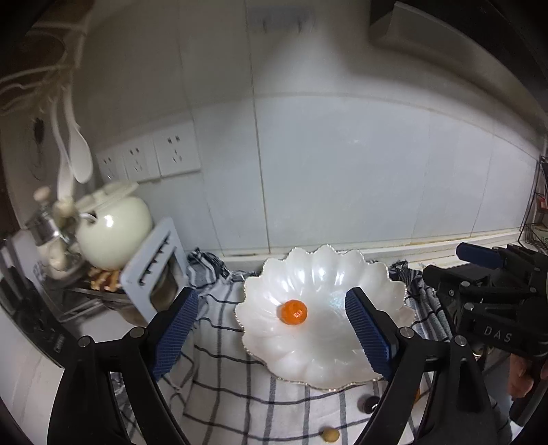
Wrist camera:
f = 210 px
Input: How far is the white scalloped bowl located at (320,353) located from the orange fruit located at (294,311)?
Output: 8.3cm
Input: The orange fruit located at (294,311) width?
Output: 4.6cm
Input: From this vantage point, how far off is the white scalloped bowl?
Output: 28.4cm
